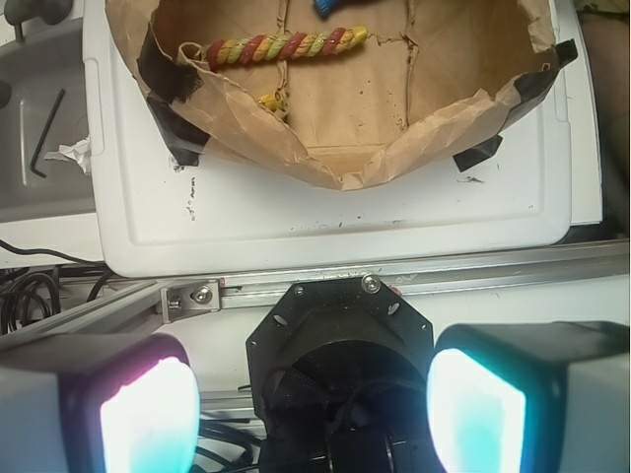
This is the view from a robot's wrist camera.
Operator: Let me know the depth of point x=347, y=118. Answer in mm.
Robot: Approximately 266 mm.
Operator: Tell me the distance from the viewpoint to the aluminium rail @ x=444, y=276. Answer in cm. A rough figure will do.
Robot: About 29 cm.
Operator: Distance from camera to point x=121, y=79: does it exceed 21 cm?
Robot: Yep.
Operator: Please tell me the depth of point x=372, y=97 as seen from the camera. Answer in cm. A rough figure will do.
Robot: It's roughly 26 cm from the lens.
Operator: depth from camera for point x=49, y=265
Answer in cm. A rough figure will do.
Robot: 32 cm.
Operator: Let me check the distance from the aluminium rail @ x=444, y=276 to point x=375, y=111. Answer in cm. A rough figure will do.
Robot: I get 15 cm.
